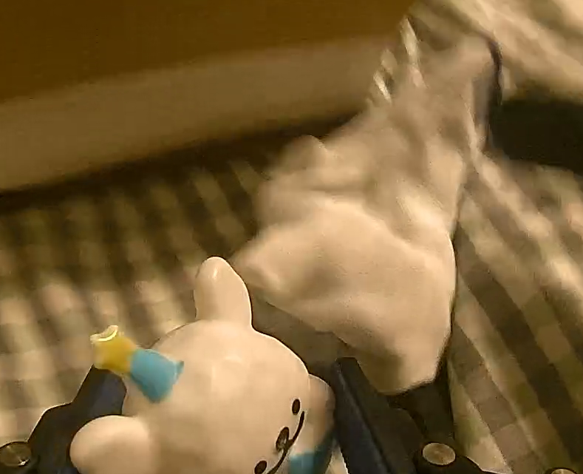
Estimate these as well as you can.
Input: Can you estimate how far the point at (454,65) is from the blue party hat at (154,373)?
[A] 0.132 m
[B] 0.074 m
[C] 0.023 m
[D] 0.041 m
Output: [A]
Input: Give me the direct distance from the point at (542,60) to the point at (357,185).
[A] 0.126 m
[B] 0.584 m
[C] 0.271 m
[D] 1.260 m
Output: [A]
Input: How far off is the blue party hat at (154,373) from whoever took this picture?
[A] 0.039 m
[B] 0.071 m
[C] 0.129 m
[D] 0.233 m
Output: [B]
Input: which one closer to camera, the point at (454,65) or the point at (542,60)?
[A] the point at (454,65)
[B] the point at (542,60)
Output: [A]
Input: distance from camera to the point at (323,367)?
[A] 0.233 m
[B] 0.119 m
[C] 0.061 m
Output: [B]
